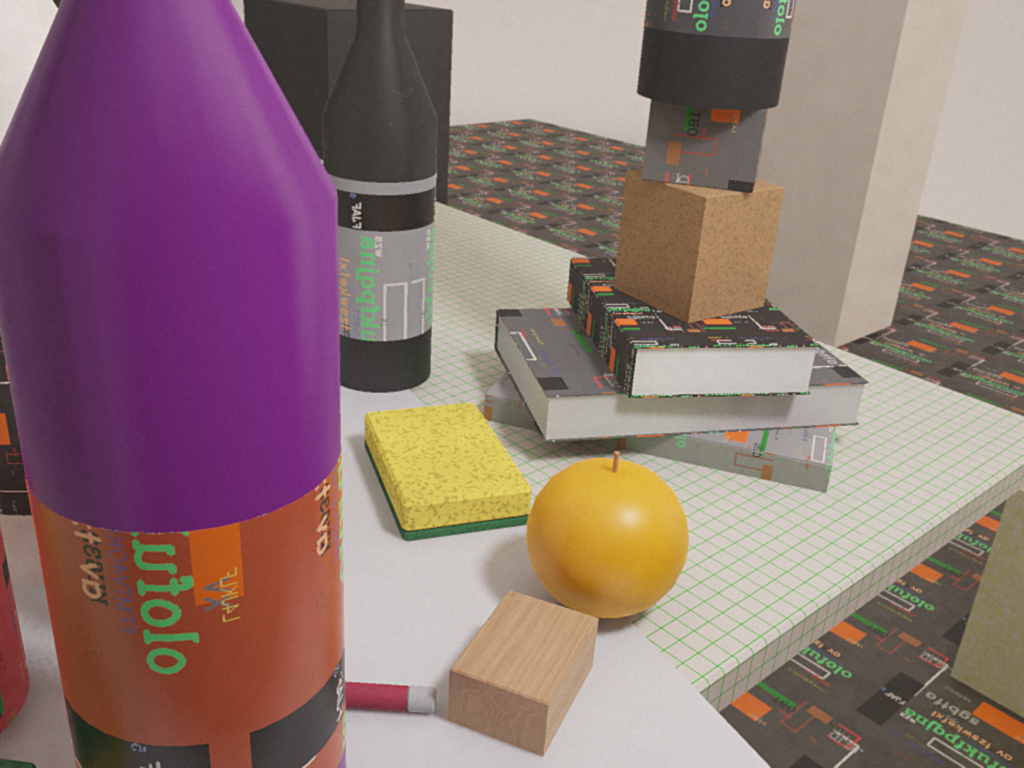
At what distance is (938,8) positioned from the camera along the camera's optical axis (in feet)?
8.98

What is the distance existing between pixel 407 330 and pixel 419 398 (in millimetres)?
50

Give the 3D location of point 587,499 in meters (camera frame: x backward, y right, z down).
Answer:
(-0.441, 0.035, 0.053)

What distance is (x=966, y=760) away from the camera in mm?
1500

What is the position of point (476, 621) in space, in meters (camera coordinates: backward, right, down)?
(-0.463, -0.017, 0.114)

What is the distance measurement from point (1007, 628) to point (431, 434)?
1361 millimetres

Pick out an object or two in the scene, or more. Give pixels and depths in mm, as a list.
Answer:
- book (685, 349): 582 mm

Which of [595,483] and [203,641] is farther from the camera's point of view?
[595,483]

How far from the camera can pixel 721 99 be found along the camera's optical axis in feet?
1.85

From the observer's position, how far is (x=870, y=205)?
113.31 inches

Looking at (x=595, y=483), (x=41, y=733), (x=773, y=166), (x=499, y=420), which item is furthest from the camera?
(x=773, y=166)

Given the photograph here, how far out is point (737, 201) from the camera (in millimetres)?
597

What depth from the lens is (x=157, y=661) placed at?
0.863 feet

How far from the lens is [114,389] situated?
0.750ft

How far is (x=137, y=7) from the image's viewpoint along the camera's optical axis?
0.22 metres

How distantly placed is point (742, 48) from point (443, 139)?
209.7 cm

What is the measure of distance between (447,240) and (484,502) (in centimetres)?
56.6

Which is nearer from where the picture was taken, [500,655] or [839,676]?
[500,655]
